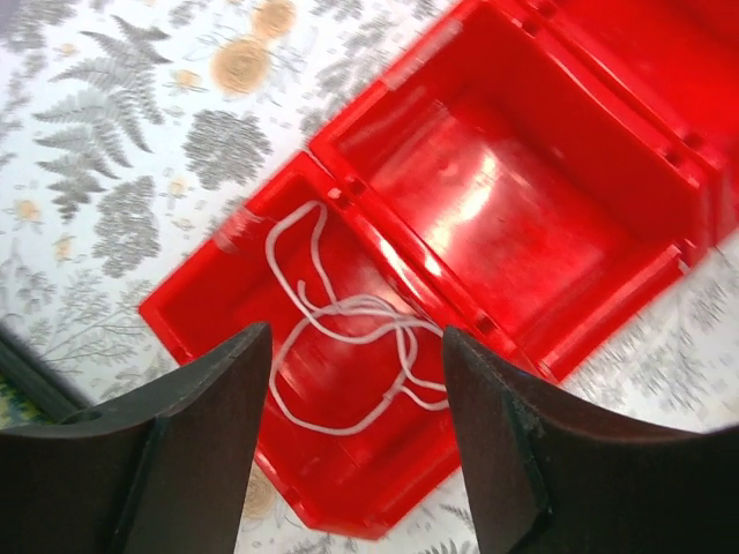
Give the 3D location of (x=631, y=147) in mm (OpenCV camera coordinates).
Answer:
(125, -62, 207)

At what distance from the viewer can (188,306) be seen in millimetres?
236

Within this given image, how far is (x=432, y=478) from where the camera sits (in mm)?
241

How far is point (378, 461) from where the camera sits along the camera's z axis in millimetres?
281

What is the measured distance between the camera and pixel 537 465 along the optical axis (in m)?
0.070

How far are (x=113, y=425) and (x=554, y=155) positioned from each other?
0.883 ft

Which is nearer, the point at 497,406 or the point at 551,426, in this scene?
the point at 551,426

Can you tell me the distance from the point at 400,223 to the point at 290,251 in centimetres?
9.0

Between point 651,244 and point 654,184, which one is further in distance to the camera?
point 651,244

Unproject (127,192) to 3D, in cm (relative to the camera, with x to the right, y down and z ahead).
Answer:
(-16.7, -6.4, 32.3)

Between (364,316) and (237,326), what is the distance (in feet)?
0.268

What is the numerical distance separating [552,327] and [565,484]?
0.688 ft

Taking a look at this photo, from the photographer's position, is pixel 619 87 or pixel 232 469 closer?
pixel 232 469

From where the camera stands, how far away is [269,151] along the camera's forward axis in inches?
12.15

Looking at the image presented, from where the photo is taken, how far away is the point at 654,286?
0.762 feet

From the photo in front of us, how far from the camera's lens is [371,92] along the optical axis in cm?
21.7

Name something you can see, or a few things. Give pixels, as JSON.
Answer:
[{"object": "thin white cable", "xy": [348, 335]}]

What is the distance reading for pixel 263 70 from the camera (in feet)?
1.026
